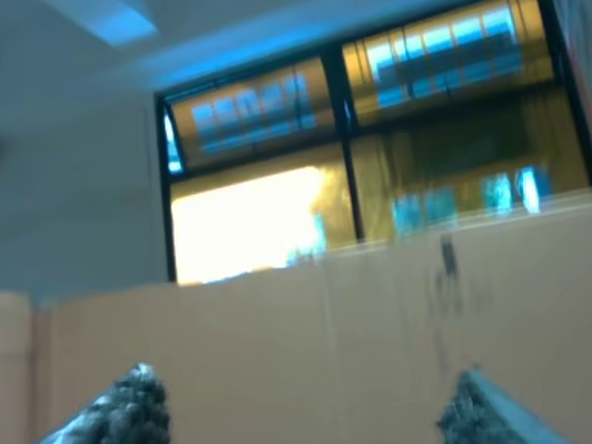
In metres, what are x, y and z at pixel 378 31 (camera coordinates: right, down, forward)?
(0.507, -1.165, 2.988)

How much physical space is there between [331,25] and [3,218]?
2647 millimetres

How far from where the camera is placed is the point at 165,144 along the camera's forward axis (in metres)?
3.35

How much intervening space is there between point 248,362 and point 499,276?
1.600ft

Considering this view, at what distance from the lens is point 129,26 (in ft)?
9.31

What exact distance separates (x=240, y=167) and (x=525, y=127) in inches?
66.93

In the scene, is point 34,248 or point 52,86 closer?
point 52,86

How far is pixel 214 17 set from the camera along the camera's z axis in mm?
2807

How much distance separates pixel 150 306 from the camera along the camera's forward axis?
3.523 ft

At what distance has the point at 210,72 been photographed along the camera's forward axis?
3218 mm

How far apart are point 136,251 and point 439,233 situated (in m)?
2.67

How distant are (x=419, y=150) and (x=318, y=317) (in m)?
2.10

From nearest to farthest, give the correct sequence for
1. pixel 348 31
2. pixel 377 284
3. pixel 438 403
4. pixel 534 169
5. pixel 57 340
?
pixel 438 403
pixel 377 284
pixel 57 340
pixel 534 169
pixel 348 31

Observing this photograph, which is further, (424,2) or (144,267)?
(144,267)

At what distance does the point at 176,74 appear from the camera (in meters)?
3.20

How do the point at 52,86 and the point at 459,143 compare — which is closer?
the point at 459,143

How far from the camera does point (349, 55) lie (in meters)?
3.02

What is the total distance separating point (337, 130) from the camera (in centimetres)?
300.3

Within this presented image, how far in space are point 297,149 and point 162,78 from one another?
100.3cm

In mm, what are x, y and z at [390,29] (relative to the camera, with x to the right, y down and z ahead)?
(577, -1165, 2961)

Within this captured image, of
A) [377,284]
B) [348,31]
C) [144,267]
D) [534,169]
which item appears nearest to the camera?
[377,284]

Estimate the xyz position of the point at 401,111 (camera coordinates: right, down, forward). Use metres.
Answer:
(0.620, -0.650, 2.874)

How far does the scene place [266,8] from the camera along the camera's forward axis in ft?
8.91
